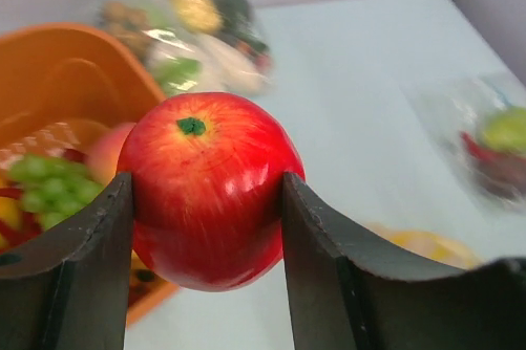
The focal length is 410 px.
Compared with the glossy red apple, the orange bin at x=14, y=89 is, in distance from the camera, farther.
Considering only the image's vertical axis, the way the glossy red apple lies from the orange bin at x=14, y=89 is down.
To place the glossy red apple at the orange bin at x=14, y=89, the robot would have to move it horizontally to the left in the image.
